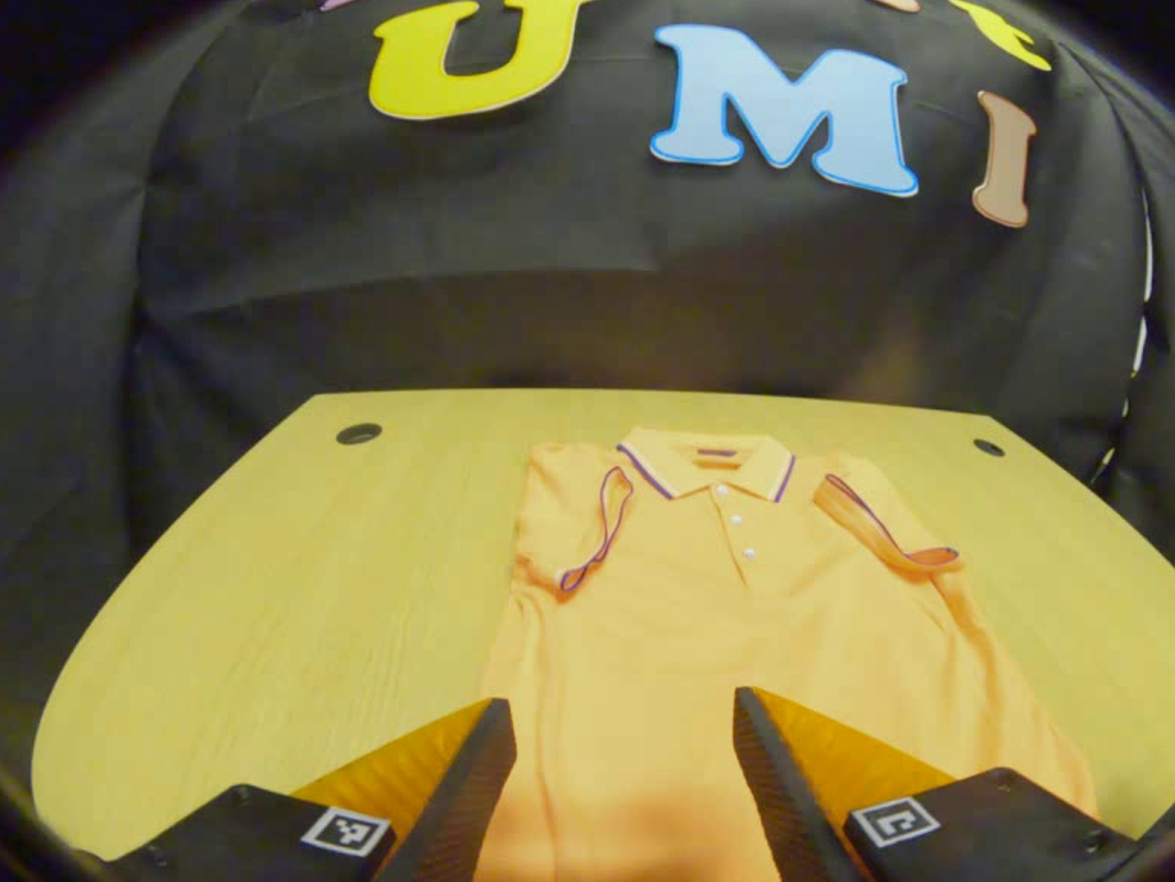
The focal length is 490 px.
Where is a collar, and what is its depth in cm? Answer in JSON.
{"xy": [758, 465], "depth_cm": 48.5}
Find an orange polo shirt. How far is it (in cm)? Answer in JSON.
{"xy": [731, 564], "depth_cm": 35.1}
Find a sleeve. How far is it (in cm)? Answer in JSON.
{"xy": [575, 506], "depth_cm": 41.8}
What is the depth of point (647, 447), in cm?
50.2
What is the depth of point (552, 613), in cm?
29.8
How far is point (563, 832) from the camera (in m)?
0.17
